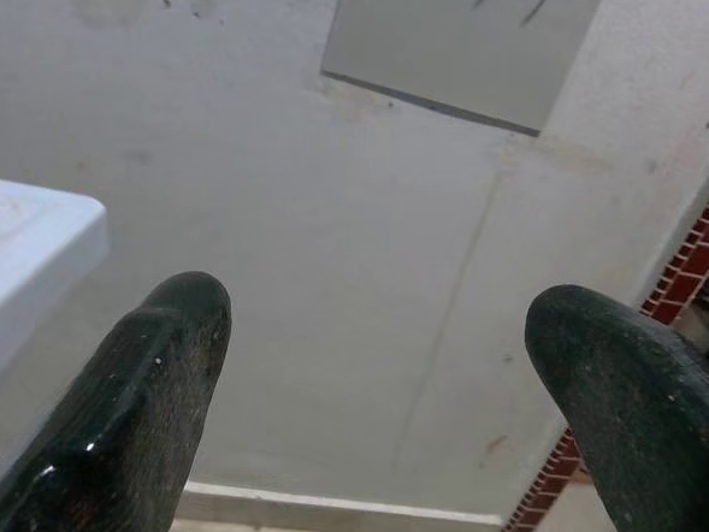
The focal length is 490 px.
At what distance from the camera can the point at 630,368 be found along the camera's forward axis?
0.073 metres

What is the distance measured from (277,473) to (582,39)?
2.760ft

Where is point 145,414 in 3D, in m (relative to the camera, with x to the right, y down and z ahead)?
(-0.027, 0.019, 0.062)

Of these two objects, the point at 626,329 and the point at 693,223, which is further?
the point at 693,223

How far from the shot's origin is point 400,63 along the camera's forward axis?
1.971 ft

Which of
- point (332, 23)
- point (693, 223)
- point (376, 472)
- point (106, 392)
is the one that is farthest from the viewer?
point (376, 472)

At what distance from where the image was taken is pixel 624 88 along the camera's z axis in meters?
0.650

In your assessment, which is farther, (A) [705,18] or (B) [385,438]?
(B) [385,438]

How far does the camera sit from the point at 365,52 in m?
0.592

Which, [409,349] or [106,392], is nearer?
[106,392]

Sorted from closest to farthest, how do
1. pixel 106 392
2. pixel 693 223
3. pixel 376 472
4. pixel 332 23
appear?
pixel 106 392, pixel 332 23, pixel 693 223, pixel 376 472

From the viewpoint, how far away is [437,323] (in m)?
0.789

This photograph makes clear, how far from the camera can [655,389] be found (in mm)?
67

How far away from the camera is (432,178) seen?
676 mm

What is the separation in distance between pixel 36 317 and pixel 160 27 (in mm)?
408

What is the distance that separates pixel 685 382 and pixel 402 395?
0.811 m

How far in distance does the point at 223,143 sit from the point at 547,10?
17.06 inches

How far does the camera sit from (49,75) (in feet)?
1.860

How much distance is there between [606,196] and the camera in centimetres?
72.1

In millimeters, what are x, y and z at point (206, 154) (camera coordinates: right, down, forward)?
(-192, -145, 628)

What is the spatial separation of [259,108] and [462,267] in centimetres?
37.4

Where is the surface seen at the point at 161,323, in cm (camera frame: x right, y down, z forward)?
(-2.9, 0.9, 7.4)

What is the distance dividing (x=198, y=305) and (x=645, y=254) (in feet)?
2.769
